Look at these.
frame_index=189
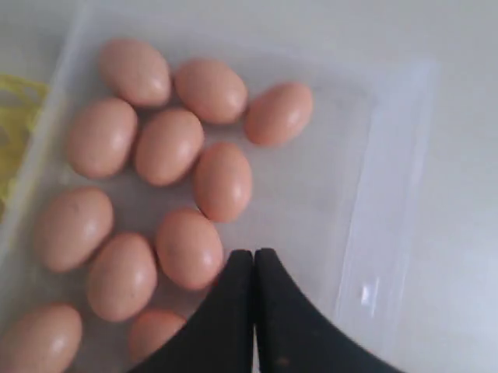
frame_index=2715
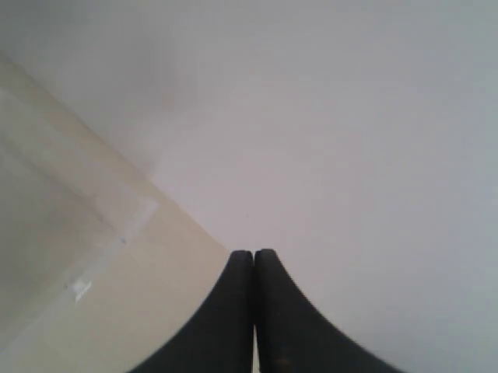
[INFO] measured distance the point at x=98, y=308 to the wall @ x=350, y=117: 419 mm
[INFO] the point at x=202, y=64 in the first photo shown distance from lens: 264 mm
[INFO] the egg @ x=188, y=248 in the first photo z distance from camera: 237 mm
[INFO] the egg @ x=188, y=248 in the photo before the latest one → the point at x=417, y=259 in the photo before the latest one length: 195 mm
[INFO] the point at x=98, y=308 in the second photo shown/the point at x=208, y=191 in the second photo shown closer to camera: The point at x=98, y=308 in the second photo shown
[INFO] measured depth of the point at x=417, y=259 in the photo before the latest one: 317 mm
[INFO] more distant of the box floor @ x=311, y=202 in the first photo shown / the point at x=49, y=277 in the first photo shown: The box floor @ x=311, y=202 in the first photo shown
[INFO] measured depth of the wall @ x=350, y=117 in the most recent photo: 577 mm
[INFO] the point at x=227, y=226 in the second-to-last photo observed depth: 295 mm
